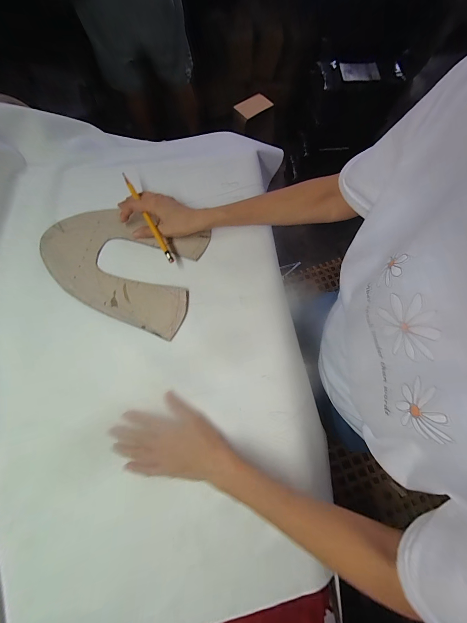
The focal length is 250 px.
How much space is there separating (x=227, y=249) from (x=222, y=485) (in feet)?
1.132

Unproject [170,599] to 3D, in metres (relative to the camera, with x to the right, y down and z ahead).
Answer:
(-0.080, 0.370, 0.320)

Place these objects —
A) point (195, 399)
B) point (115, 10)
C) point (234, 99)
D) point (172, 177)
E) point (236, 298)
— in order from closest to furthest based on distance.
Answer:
point (195, 399)
point (236, 298)
point (172, 177)
point (115, 10)
point (234, 99)

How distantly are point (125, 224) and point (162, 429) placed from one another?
34.1 centimetres

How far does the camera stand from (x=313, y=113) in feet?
3.697

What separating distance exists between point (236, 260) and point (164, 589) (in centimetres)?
46.5

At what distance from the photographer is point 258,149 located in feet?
1.663

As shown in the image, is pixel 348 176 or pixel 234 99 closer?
pixel 348 176

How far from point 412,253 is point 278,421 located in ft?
0.886

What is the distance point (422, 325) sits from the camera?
21.2cm

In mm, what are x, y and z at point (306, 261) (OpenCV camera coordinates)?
(365, -248, 1252)

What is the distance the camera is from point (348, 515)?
28.5cm

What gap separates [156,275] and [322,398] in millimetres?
386

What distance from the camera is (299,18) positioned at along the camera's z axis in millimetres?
1142

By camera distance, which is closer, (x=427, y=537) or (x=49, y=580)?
(x=427, y=537)

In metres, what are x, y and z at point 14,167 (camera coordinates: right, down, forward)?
(-0.407, -0.267, 0.465)

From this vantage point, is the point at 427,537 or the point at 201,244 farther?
the point at 201,244

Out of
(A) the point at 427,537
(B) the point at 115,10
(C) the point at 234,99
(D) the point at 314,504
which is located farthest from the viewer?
(C) the point at 234,99

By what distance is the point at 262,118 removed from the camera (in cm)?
115.2

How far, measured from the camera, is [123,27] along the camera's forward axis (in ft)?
2.707

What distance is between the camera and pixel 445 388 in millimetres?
191

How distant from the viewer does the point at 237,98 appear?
5.112 feet

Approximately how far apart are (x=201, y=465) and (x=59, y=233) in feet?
1.470
